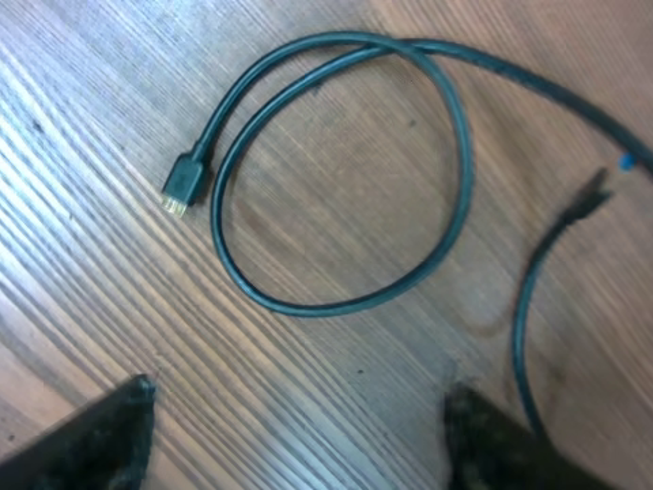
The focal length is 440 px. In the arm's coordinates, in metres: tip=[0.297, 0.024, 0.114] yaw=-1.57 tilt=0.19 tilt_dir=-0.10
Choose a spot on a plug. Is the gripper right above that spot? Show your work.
Plug: at (185, 181)
Going straight down, the gripper lands at: (299, 245)
Error right in the image: about -0.052 m
Error up in the image: about 0.032 m
Image right, in the arm's axes = (cos(yaw), sin(yaw)) = (cos(-1.57), sin(-1.57)) = (0.001, -1.000)
Image up, in the arm's axes = (-sin(yaw), cos(yaw)) = (1.000, 0.001)
Move = error right * image right + error up * image up = -0.052 * (0.001, -1.000) + 0.032 * (1.000, 0.001) = (0.032, 0.052) m
New position = tip + move = (0.297, 0.024) + (0.032, 0.052) = (0.329, 0.076) m
Distance to move = sqrt(0.032^2 + 0.052^2) = 0.061 m
Lined up (within 0.02 m)? 0.061 >= 0.02, so no
